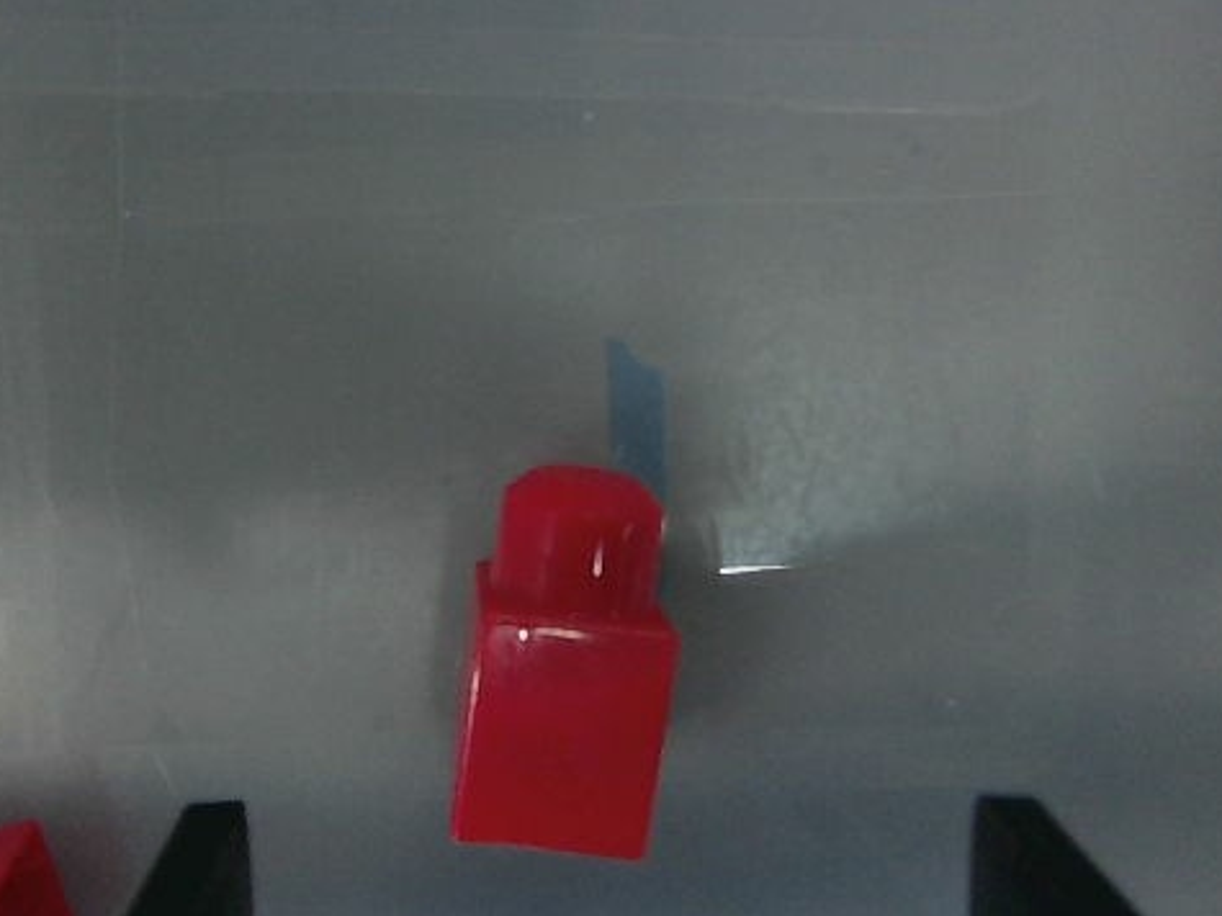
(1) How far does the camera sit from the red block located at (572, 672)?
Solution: Roughly 18.2 cm.
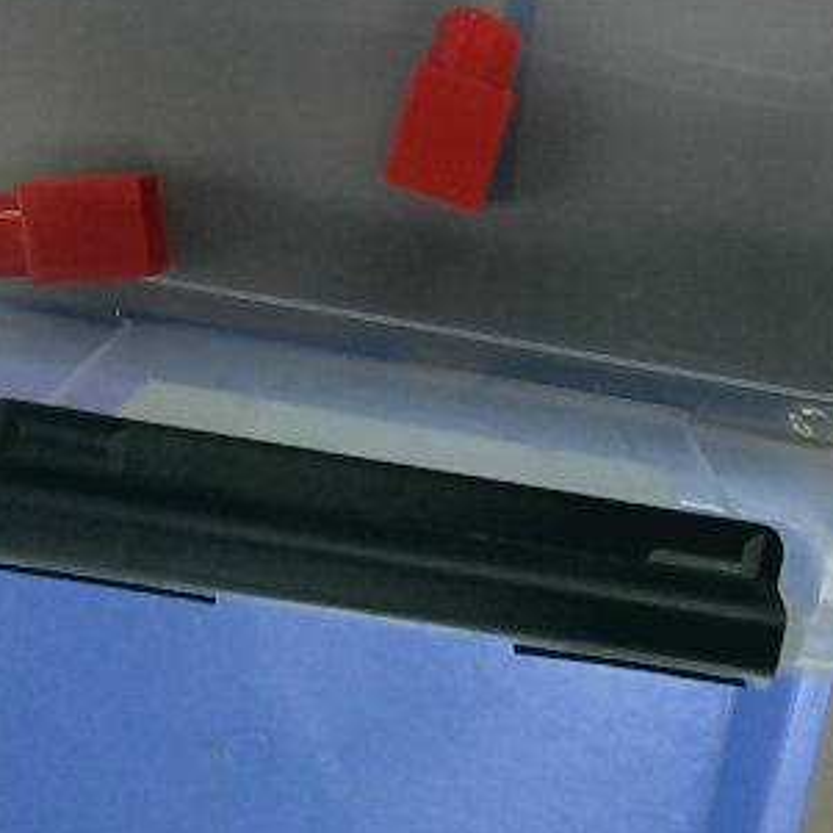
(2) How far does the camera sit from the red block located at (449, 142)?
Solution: Roughly 38.5 cm.
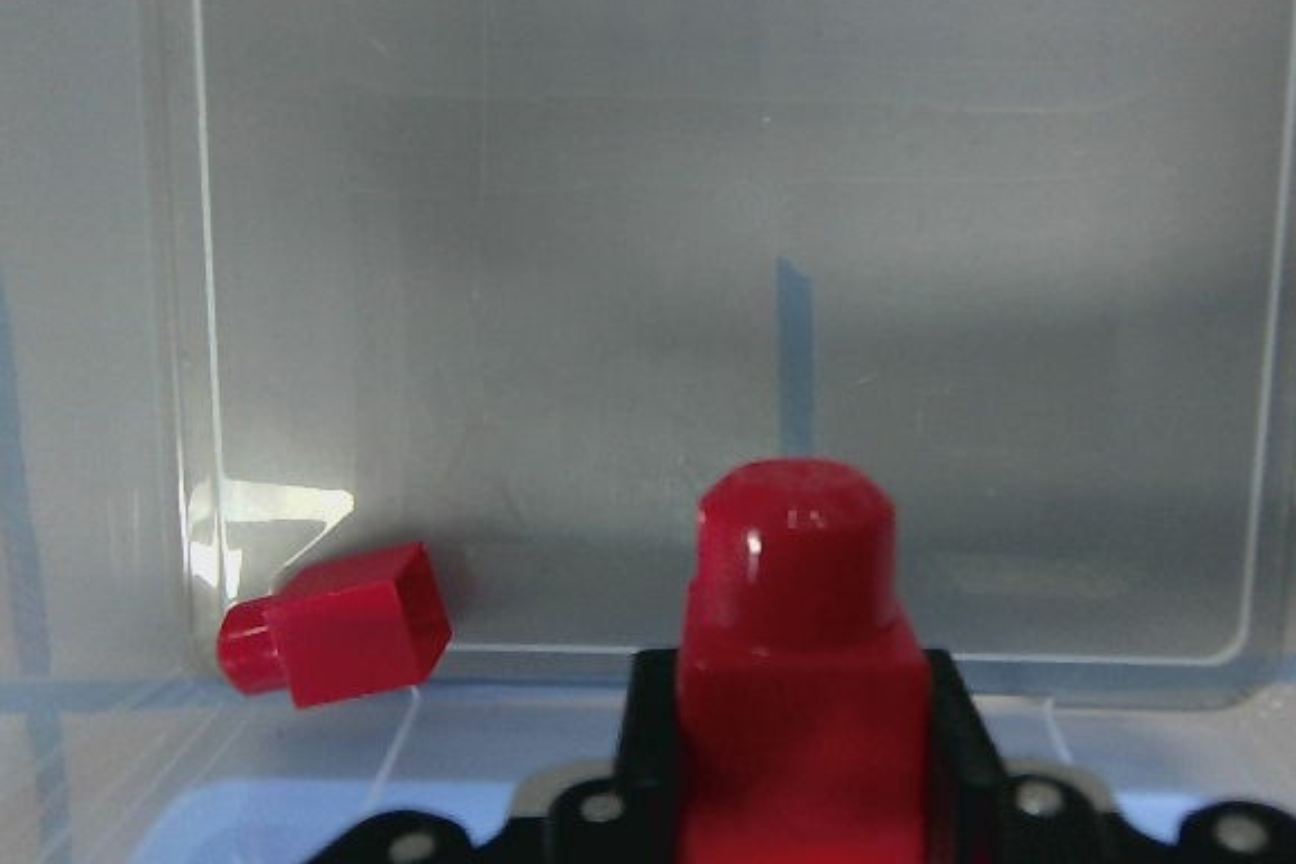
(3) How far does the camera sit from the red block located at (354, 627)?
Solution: Roughly 27.5 cm.
